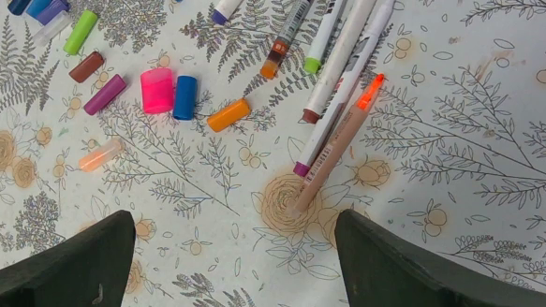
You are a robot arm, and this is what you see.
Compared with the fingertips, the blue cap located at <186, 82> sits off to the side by 3.6 cm to the left.
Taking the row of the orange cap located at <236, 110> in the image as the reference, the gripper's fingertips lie below it.
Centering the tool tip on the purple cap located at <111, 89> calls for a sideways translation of 10.0 cm to the left.
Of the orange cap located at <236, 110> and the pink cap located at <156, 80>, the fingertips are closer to the orange cap.
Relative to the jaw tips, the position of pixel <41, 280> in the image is lower.
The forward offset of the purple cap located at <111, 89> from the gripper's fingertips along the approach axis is 17.9 cm.
